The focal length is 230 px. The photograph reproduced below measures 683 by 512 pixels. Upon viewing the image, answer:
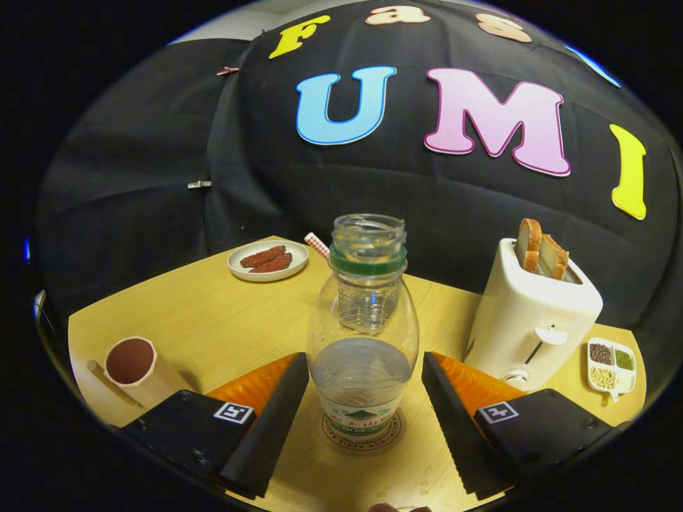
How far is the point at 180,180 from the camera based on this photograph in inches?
31.42

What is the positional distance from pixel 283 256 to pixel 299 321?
264mm

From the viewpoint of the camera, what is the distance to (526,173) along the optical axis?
0.343 meters

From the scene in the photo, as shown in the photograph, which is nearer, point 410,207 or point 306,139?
point 410,207

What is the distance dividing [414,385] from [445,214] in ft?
1.331

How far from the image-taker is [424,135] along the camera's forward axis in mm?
438

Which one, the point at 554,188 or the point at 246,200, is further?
the point at 246,200

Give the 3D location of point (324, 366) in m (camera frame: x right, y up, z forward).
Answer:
(-0.010, -0.063, 0.104)

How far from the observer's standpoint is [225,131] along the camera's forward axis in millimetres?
816

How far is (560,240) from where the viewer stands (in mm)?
340

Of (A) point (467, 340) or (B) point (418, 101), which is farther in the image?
(B) point (418, 101)

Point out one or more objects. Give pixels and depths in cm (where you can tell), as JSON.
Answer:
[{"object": "white toaster", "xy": [533, 312], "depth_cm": 14.3}, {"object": "round coaster", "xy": [365, 445]}, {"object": "wooden table", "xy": [214, 320], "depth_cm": 35.2}, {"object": "bottle", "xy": [363, 328]}, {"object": "cup", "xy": [133, 364]}]

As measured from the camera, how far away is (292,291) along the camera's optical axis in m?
0.459

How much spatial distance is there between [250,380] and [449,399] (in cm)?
9.8

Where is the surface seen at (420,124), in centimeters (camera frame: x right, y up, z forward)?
(17.0, 35.0, 43.2)

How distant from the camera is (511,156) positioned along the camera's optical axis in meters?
0.350

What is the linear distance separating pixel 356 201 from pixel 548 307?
1.716ft

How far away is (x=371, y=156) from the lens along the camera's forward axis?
0.524 meters
